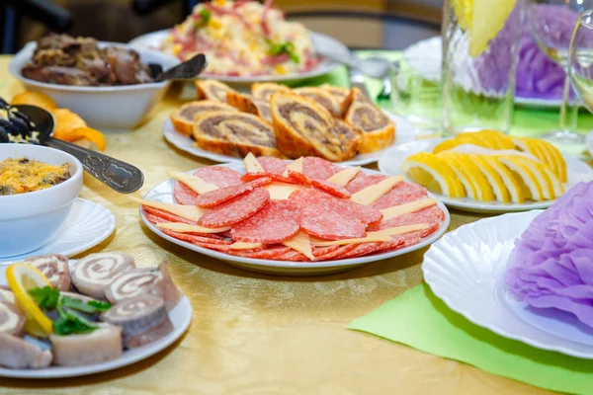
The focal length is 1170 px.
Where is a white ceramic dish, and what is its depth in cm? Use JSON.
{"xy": [282, 267], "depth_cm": 83.7}
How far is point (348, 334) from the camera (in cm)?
80.0
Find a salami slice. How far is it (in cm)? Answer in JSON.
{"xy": [229, 193], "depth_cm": 89.8}
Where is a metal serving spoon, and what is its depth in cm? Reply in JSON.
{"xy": [86, 156], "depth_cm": 100.6}
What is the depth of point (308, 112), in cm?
115.3
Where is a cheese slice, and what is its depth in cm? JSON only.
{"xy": [174, 208], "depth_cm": 90.3}
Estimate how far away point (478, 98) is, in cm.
121.1
